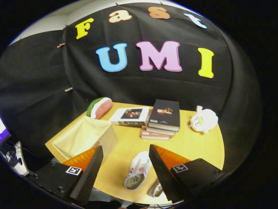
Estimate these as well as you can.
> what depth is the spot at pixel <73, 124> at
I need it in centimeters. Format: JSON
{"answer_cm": 66.0}
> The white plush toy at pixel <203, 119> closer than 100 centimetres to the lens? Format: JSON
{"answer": true}
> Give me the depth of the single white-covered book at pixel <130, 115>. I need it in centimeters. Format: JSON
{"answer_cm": 61.3}
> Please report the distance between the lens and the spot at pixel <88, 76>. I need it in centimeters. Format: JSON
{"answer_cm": 88.8}
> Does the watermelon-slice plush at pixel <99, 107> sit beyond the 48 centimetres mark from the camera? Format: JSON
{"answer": true}
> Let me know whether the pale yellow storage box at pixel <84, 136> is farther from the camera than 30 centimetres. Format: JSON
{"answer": true}
